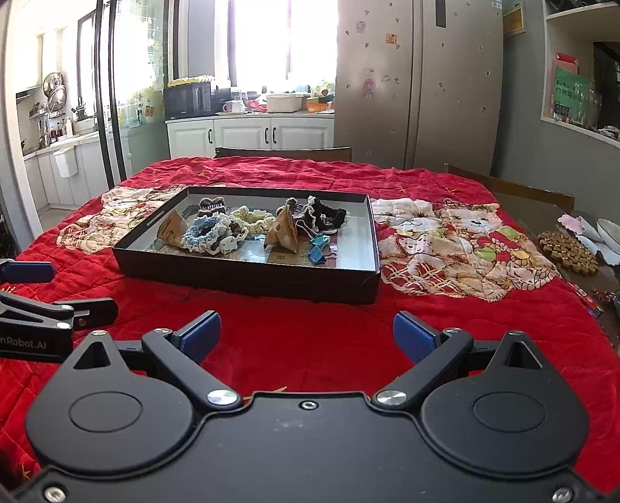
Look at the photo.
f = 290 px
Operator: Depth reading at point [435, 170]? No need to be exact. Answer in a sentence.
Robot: The camera is separated from point [435, 170] by 143 centimetres.
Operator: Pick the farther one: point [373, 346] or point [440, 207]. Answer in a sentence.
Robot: As for point [373, 346] and point [440, 207], the farther away is point [440, 207].
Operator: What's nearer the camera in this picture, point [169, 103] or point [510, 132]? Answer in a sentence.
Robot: In this photo, of point [169, 103] and point [510, 132], the one closer to the camera is point [510, 132].
